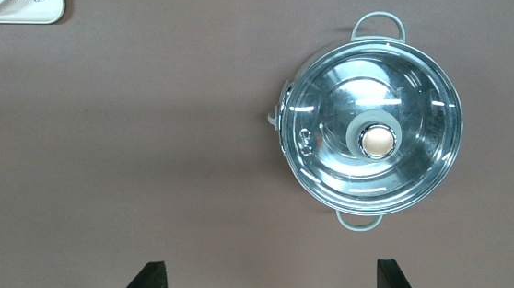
Which way is the pot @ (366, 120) from the gripper, left or right? -> right
How far is the pot beyond where the jaws currently end, along the gripper axis? -> 284mm
Where is the pot vertically relative to where my hand is pointing, in the wrist camera image? -> 47mm up
